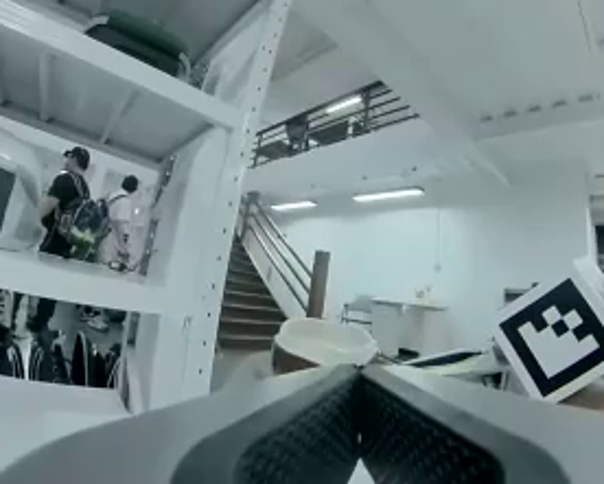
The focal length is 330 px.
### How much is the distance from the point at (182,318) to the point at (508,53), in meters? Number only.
2.623

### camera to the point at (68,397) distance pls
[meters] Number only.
0.923

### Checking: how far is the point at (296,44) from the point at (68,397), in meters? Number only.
3.789

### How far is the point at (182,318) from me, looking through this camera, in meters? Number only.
0.716

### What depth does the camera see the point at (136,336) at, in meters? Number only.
1.085

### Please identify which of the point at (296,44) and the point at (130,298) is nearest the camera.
point at (130,298)

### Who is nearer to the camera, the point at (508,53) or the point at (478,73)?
point at (508,53)

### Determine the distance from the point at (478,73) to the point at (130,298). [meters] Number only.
2.762

